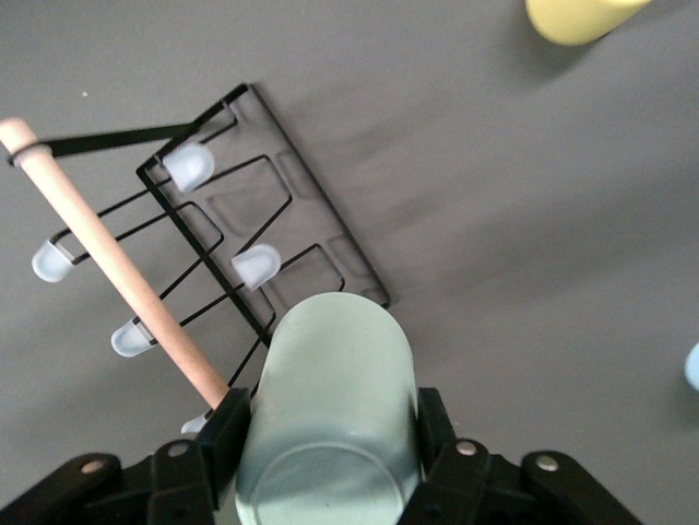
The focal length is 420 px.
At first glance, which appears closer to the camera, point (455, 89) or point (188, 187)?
point (188, 187)

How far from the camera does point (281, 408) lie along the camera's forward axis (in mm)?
132

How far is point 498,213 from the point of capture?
35.8 cm

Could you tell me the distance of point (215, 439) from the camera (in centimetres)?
12.1

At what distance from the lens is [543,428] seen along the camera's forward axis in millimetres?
428

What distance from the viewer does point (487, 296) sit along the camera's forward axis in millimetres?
385

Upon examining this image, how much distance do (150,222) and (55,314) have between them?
6.42 inches

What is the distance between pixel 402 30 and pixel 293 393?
29.0 cm

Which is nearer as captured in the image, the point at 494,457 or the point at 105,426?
the point at 494,457

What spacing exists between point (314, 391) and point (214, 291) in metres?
0.30

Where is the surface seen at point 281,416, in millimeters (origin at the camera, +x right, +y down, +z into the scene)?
(-22, 46, 128)

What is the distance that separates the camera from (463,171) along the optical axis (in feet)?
1.15

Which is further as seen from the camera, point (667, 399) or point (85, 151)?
point (667, 399)

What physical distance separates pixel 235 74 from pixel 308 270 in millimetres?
177

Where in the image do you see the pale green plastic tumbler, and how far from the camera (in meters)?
(329, 406), 0.126 meters

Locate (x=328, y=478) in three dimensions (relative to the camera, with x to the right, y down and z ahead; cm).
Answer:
(-0.7, 6.2, 12.2)

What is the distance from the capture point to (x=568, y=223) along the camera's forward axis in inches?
13.96

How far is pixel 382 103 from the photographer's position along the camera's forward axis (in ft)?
1.11
